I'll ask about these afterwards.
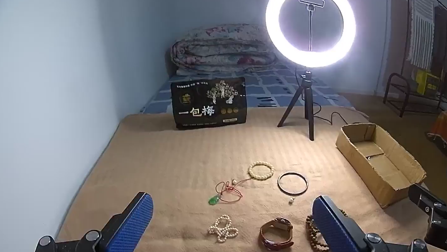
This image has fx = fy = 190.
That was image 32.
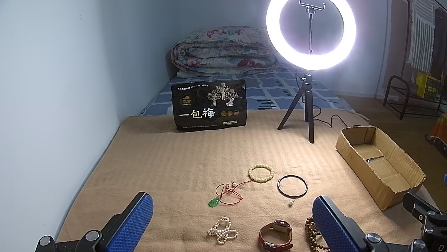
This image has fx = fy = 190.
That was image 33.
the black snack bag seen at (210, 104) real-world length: 234 mm.
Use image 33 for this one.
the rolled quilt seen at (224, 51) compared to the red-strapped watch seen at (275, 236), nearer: The red-strapped watch.
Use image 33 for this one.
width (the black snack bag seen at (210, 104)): 152 mm.
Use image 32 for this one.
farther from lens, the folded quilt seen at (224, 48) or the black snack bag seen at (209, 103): The folded quilt.
